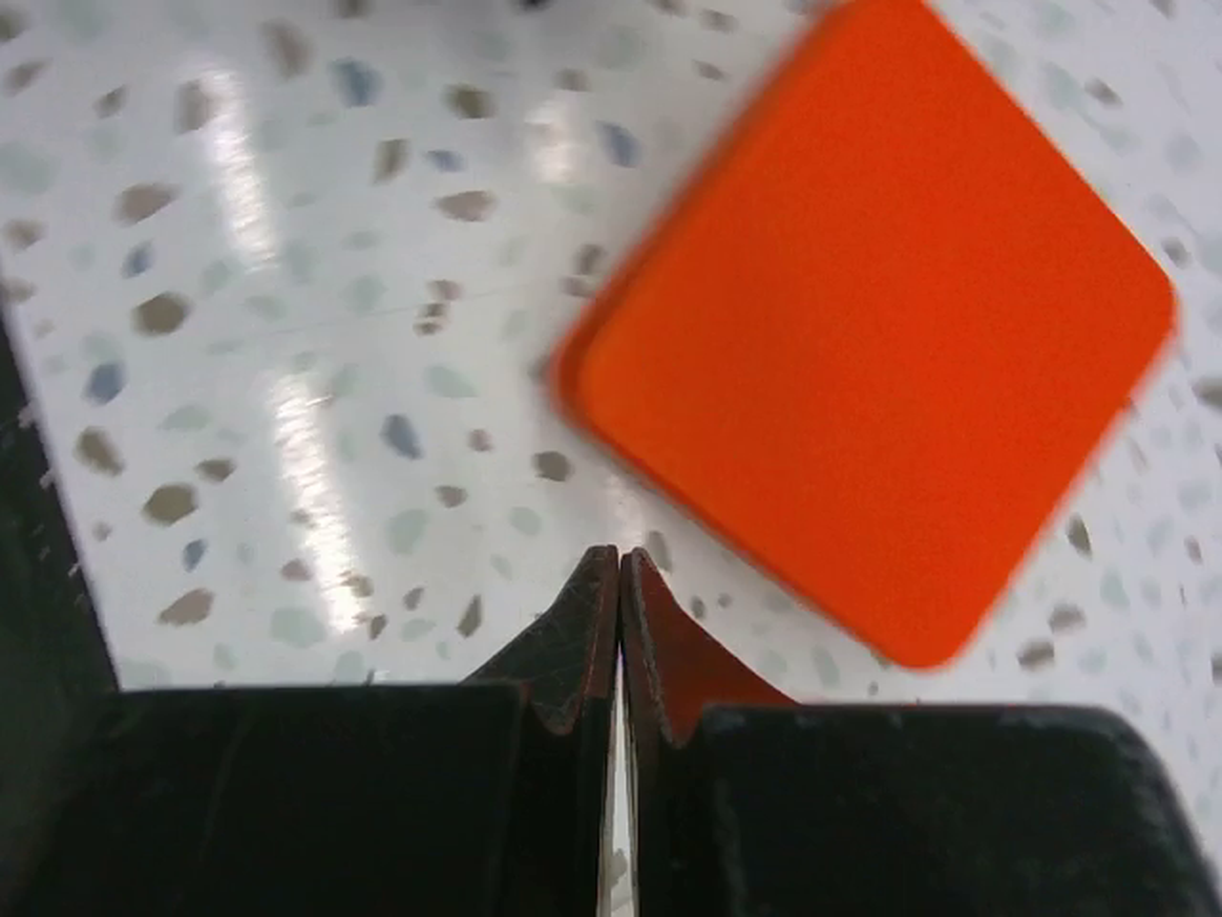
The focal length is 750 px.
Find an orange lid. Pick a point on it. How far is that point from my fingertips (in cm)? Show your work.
Where the fingertips would meet: pixel (619, 560), depth ≈ 14.9 cm
Orange lid: pixel (884, 329), depth ≈ 25.6 cm
Ahead = object depth − fingertip depth = 25.6 − 14.9 = 10.7 cm
Right of the fingertips ≈ 9.0 cm
Down from the fingertips ≈ -6.6 cm
Distance = √(ahead² + right² + down²) = √(10.7² + 9.0² + (-6.6)²) = 15.5 cm
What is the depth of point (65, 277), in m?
0.269
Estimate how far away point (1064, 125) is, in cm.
33.5
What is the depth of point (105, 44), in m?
0.265
